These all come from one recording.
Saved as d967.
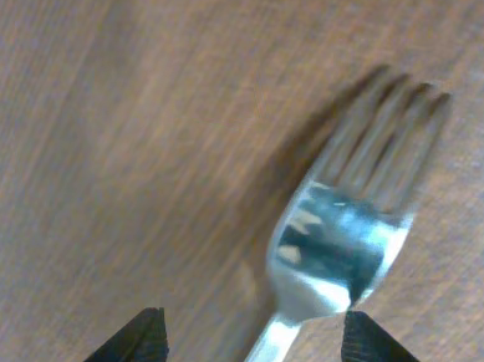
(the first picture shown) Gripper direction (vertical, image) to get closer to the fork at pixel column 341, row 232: up.
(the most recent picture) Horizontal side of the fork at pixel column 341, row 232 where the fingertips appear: left
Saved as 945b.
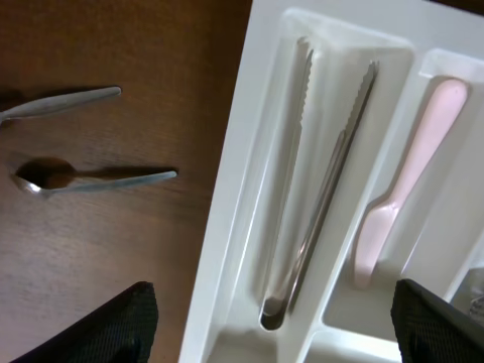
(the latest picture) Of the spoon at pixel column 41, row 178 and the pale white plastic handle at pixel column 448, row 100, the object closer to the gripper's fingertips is the pale white plastic handle.
